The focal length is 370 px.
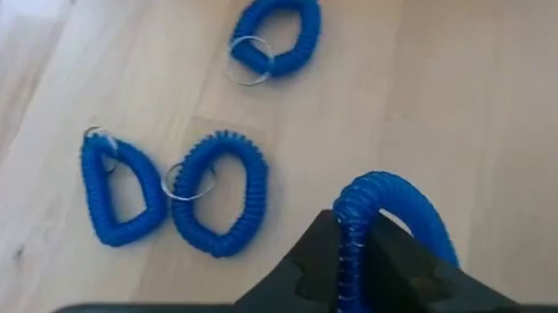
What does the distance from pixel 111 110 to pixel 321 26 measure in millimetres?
121

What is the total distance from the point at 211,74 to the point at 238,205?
73 millimetres

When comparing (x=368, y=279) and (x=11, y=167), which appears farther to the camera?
(x=11, y=167)

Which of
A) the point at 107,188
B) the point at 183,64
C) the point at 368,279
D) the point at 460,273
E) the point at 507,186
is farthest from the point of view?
the point at 183,64

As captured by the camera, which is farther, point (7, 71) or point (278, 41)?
point (7, 71)

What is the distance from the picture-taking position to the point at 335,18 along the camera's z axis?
0.660 feet

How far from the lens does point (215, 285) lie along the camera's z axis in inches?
6.54

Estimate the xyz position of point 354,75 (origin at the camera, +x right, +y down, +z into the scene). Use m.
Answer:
(0.039, -0.041, 0.188)

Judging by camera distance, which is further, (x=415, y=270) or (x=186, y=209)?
(x=186, y=209)

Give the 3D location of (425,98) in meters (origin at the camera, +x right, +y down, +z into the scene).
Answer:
(0.072, -0.029, 0.178)

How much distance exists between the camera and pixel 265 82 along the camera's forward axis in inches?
7.67

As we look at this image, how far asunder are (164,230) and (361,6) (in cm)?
15.4

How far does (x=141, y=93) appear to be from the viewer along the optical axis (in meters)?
0.205

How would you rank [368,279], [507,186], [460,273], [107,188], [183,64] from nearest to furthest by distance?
[460,273] < [368,279] < [507,186] < [107,188] < [183,64]

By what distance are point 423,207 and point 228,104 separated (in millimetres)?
119

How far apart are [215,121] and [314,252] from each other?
0.129 meters

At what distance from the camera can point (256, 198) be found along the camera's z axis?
168 mm

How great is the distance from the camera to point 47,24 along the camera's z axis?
232mm

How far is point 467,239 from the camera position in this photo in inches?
6.08

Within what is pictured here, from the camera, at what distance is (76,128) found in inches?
8.05

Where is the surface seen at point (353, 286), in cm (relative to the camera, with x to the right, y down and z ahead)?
(1.8, 3.2, 8.9)

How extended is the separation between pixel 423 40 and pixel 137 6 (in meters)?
0.163

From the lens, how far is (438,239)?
0.108 m
